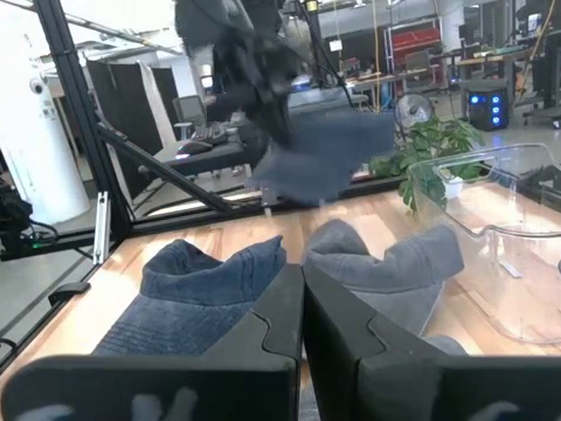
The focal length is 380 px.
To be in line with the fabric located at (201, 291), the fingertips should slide 7.2 cm to the left.
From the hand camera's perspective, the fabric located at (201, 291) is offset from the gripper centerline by 13.6 cm down.
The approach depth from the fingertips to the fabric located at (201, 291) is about 21.0 cm.
